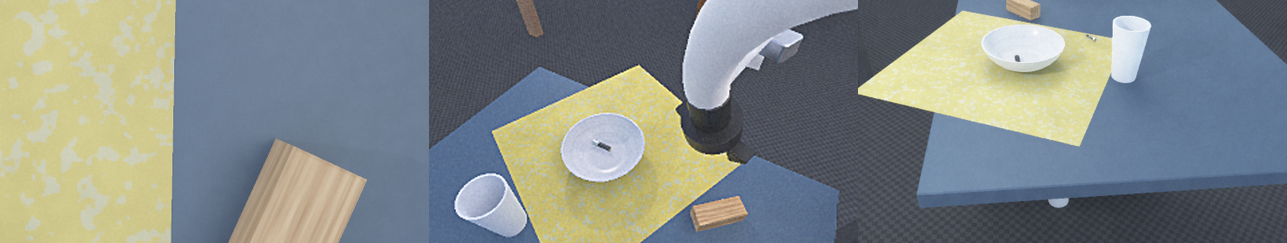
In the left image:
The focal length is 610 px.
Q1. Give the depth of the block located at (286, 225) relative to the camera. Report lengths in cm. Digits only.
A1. 25.6

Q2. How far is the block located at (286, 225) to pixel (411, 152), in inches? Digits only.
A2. 3.2

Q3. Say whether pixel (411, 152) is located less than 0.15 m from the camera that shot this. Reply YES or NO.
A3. NO

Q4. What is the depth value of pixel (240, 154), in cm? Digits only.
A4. 28.7

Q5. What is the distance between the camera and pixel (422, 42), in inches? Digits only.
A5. 11.6

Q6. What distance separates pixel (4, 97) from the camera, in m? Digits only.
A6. 0.270

